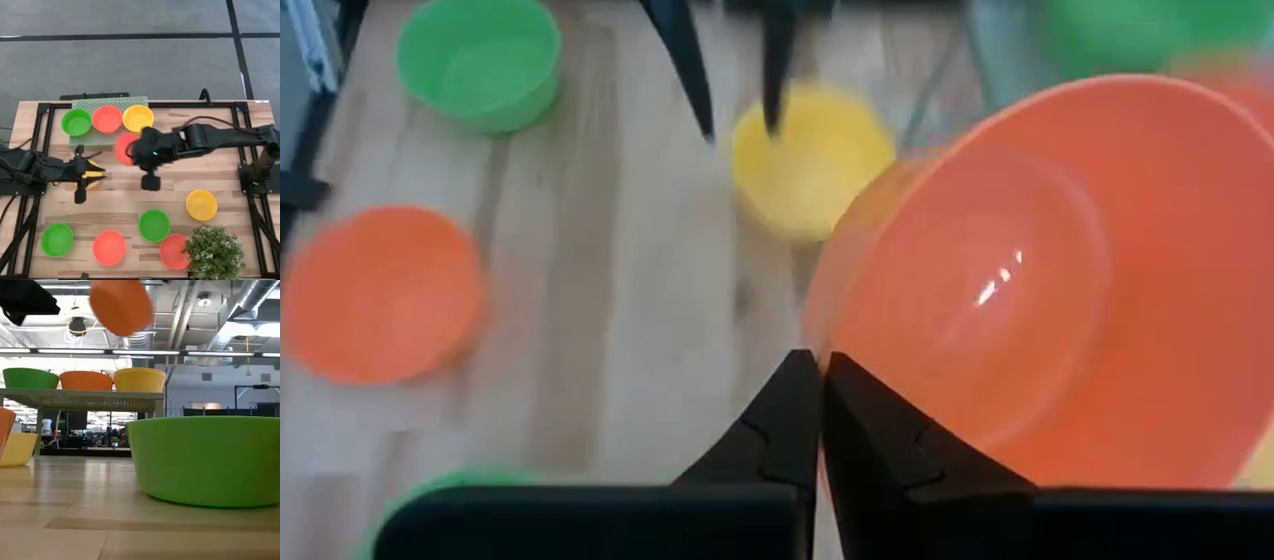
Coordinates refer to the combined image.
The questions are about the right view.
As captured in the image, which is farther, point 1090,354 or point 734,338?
point 734,338

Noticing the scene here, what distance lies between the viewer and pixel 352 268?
36.8 cm

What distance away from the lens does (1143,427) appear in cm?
15.2

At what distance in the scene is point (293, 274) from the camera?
33.6 centimetres

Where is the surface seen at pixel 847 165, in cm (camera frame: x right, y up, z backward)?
(5.5, 9.1, -43.8)

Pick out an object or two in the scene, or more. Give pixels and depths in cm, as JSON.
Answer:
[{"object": "yellow bowl", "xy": [811, 157], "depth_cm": 44.2}]

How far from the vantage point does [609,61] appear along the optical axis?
46.8cm

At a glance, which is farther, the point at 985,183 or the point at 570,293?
the point at 570,293

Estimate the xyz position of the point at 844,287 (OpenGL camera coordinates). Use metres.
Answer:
(0.013, -0.001, -0.105)

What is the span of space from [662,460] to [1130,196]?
0.30 metres

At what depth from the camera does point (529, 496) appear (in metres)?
0.04

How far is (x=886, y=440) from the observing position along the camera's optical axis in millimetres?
70

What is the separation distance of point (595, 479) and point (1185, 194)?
0.34 metres

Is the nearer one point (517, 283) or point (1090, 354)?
point (1090, 354)

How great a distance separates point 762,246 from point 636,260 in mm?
95

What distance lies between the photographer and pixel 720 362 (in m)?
0.38

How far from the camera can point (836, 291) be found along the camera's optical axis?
0.351ft

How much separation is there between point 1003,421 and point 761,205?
25.0cm
